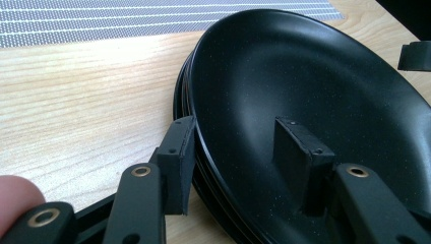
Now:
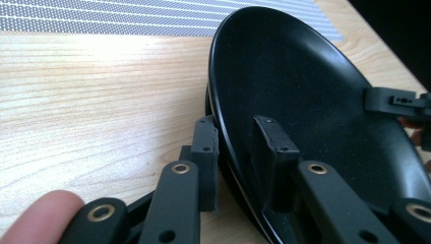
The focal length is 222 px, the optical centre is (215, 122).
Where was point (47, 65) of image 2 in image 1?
[8, 81]
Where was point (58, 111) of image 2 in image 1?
[19, 127]
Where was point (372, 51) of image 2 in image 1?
[378, 25]
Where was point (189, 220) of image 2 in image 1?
on the gripper
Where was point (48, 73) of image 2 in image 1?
[9, 90]
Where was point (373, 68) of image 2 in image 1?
[379, 44]
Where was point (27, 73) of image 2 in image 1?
out of view
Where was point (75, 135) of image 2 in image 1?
[38, 151]
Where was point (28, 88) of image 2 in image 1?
out of view
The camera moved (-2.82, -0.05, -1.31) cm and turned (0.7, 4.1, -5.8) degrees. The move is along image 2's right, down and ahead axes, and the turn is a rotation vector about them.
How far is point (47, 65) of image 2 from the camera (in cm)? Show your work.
In image 1: (8, 81)
Lens distortion: small
With the camera's turn undone = (8, 81) rotated by (-0.7, -4.1, 5.8) degrees = (-18, 58)
Disparity in x = -18 − 47 = -65 px
Pixels from centre = -18 − 215 = -233 px
Depth = (focal length × move right − pixels from centre × move ahead) / disparity = (222 × (-2.82) − (-233) × (-1.31)) / (-65) = (-626.04 − 305.23) / (-65) = -931.27 / (-65) = 14.3 cm
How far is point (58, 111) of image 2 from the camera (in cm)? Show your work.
In image 1: (19, 127)
Lens distortion: small
With the camera's turn undone = (19, 127) rotated by (-0.7, -4.1, 5.8) degrees = (-11, 108)
Disparity in x = -11 − 58 = -69 px
Pixels from centre = -11 − 215 = -226 px
Depth = (focal length × move right − pixels from centre × move ahead) / disparity = (222 × (-2.82) − (-226) × (-1.31)) / (-69) = (-626.04 − 296.06) / (-69) = -922.1 / (-69) = 13.4 cm
